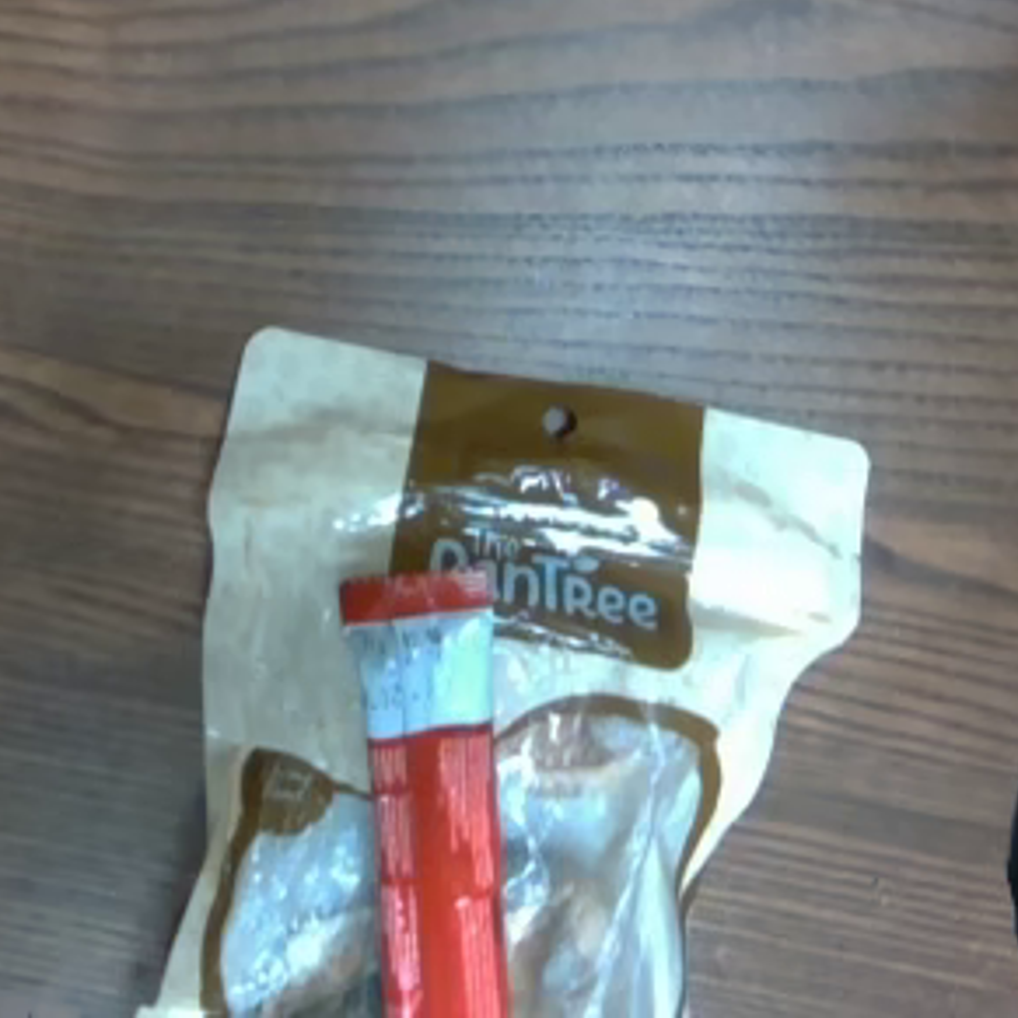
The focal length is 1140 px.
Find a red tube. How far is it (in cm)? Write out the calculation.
Location: (421, 620)
Opposite edges: (376, 798), (495, 793)
Size in the image = sqrt((495 - 376)^2 + (798 - 793)^2) = 119 px
Real size: about 2.7 cm
Depth = focal length * real size / size in the image = 1140 * 2.7 / 119 = 25.9 cm
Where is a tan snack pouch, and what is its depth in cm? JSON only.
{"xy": [655, 515], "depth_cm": 26.6}
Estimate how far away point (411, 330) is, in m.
0.276
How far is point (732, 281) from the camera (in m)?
0.277
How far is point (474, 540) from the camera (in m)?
0.260
